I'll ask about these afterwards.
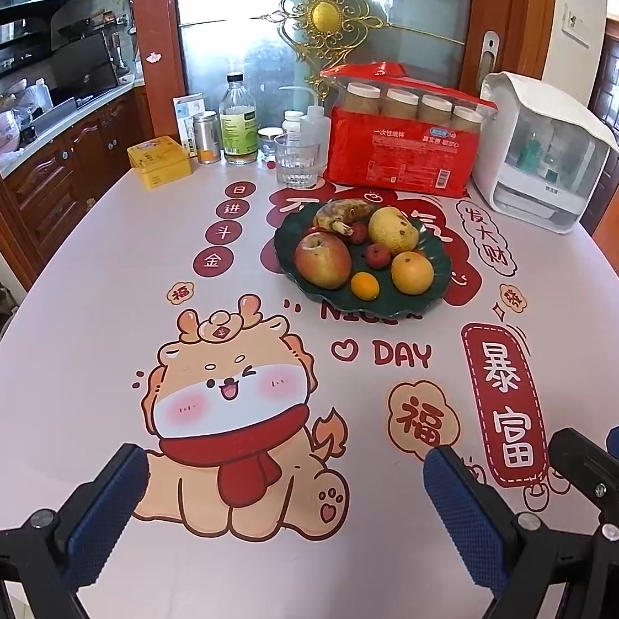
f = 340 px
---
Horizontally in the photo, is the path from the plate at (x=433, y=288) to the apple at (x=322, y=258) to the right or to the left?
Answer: left
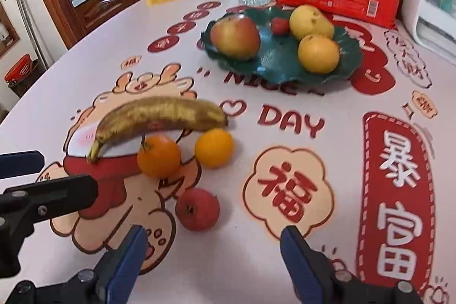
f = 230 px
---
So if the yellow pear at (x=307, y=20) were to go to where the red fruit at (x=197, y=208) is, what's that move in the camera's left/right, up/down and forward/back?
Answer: left: 0.140 meters, down: 0.230 meters, back: 0.091 meters
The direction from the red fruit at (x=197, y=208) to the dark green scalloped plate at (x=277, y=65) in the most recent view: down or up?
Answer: up
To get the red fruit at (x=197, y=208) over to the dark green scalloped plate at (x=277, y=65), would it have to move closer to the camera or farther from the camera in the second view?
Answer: farther
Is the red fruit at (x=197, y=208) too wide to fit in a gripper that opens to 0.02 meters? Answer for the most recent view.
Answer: yes
